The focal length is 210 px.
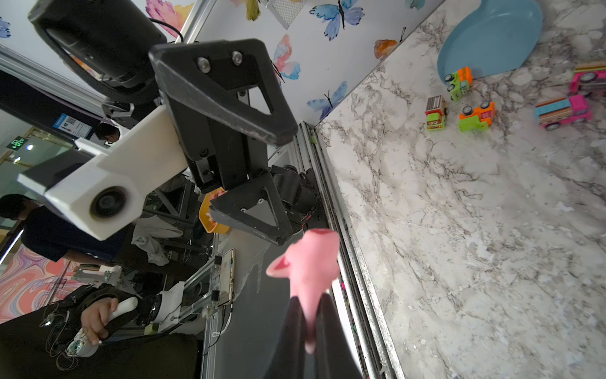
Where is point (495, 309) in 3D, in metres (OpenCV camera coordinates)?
(0.245, 0.146, 0.271)

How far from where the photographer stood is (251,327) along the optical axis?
1.873 ft

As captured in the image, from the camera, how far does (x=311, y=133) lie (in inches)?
28.22

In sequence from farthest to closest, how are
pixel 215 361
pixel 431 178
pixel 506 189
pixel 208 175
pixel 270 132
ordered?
pixel 215 361, pixel 431 178, pixel 506 189, pixel 208 175, pixel 270 132

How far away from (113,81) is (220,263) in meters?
0.731

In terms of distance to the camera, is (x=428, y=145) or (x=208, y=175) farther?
(x=428, y=145)

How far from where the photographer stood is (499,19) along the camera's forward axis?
381 mm

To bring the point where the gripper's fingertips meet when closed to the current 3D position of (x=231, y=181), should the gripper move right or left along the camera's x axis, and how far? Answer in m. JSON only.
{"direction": "left", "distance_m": 0.063}

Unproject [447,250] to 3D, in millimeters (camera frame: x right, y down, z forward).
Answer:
(221, 90, 328)

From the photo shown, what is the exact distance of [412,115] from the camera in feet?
1.479

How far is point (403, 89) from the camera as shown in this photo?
49.2 cm

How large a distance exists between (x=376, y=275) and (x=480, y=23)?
0.488m

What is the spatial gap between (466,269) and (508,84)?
0.288 metres

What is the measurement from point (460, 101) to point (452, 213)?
200 millimetres

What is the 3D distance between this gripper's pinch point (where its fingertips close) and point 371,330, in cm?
34.8

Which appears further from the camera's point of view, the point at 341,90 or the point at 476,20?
the point at 341,90

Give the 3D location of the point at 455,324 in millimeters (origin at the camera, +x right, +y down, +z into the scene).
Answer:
(209, 176, 293)

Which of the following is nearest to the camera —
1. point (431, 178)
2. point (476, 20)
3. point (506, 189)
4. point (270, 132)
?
point (270, 132)

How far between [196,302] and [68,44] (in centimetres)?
86.9

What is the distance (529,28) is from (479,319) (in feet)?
1.418

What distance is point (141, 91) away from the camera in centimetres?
18.4

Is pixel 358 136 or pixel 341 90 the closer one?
pixel 358 136

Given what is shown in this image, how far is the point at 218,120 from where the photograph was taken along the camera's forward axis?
10.0 centimetres

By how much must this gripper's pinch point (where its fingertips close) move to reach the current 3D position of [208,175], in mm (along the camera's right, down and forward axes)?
(-75, -60, 68)

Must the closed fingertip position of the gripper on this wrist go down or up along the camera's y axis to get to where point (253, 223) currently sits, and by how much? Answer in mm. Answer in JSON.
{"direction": "up", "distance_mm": 24}

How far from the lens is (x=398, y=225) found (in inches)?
15.47

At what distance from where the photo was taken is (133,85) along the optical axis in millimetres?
165
